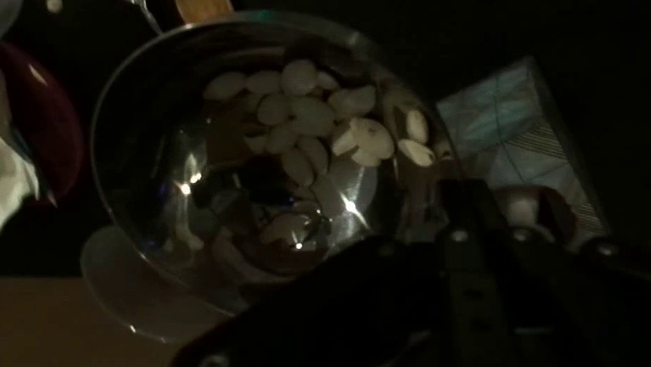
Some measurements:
- range offset the surface at (120, 7) behind the surface at (217, 89) (inches): 10.3
- further back: the silver bowl at pixel (193, 140) or the surface at (464, 30): surface at (464, 30)
- deeper of the surface at (129, 144) and the surface at (43, 185): surface at (43, 185)
- closer to viewer the surface at (517, 24) vs the surface at (312, 256): surface at (312, 256)
- 3D distance between the surface at (312, 256) and the silver bowl at pixel (193, 140) (inches): 2.6
- 3D distance between the surface at (217, 89) and the surface at (129, 144) (inches): 1.5
- the surface at (464, 30) distance from the surface at (43, 185) (inches): 17.1
